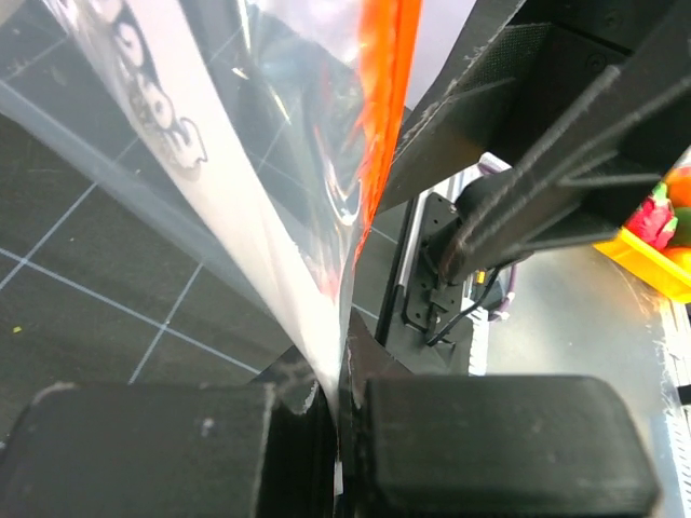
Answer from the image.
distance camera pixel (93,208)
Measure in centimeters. about 34.5 centimeters
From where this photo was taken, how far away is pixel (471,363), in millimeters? about 468 millimeters
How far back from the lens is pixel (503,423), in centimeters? about 3.1 centimeters
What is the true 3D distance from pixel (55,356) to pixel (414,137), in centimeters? about 29.4 centimeters
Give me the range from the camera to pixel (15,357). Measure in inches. about 10.9 inches
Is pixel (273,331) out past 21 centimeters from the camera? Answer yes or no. yes
